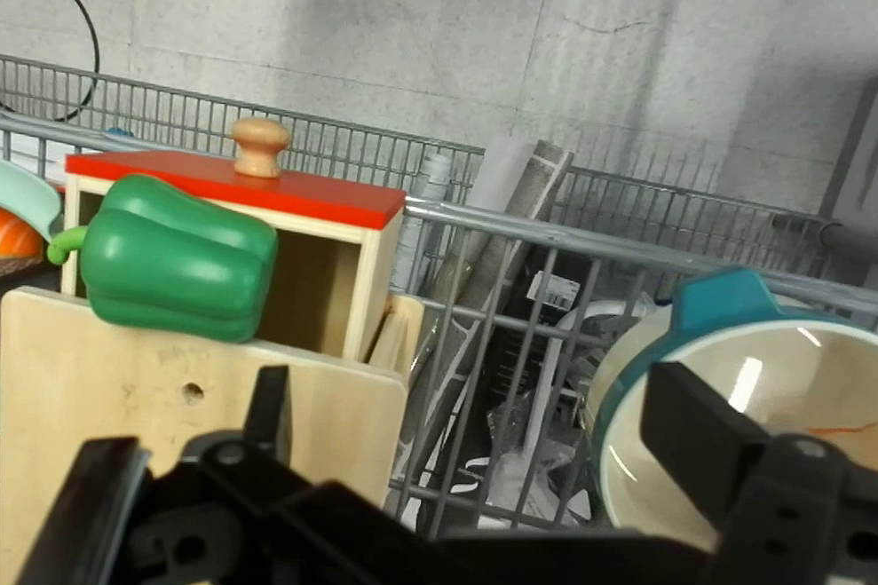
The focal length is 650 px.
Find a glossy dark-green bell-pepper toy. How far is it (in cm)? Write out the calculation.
Pixel: (174, 254)
Endpoints: (137, 327), (190, 196)
Span in the image = sqrt((190 - 137)**2 + (327 - 196)**2) = 141 px
True span ~ 4.5 cm
Depth = focal length * true span / span in the image = 650 * 4.5 / 141 = 20.7 cm
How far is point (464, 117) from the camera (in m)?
0.948
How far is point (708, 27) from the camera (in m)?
0.862
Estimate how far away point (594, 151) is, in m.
0.930
